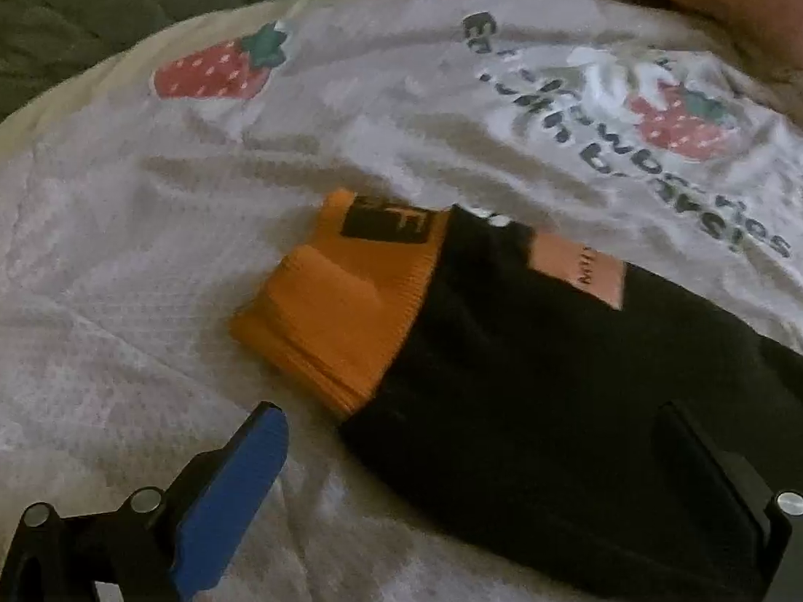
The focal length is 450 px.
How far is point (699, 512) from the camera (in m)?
0.079
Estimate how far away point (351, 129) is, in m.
0.197
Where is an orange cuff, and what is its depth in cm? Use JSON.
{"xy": [344, 310], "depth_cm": 13.7}
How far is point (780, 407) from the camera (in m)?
0.160
